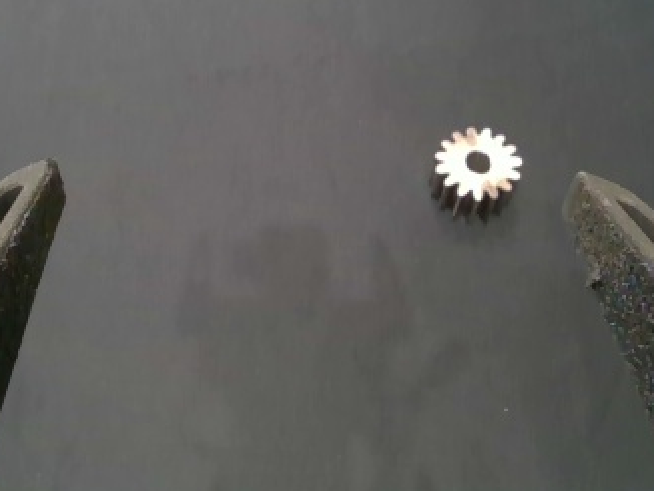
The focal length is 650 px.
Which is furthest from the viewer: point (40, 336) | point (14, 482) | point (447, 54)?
point (447, 54)

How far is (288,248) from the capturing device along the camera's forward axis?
1.336 feet

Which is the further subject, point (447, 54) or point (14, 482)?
point (447, 54)

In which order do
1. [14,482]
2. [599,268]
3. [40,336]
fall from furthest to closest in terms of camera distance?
[40,336] > [14,482] > [599,268]

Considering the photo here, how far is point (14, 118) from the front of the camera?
449 mm

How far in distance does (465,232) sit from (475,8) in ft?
0.62

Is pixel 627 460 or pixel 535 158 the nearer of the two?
pixel 627 460

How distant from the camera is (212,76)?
46.4cm

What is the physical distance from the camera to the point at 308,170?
16.93 inches

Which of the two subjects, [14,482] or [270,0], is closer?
[14,482]

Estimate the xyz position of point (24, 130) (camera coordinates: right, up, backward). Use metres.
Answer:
(-0.219, 0.083, -0.445)

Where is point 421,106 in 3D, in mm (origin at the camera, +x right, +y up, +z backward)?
(64, 96, -451)

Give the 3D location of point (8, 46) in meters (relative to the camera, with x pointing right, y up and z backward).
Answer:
(-0.251, 0.156, -0.478)

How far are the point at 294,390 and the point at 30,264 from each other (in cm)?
28.1

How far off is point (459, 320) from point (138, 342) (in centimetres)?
18.9

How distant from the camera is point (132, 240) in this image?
409 mm

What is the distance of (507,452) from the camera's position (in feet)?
1.18

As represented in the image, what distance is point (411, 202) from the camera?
420 mm

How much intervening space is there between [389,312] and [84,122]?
0.827 ft

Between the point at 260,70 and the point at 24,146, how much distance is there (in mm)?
178

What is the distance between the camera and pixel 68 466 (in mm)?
353

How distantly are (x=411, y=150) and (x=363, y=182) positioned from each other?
0.04 metres

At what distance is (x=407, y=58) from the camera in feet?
1.54
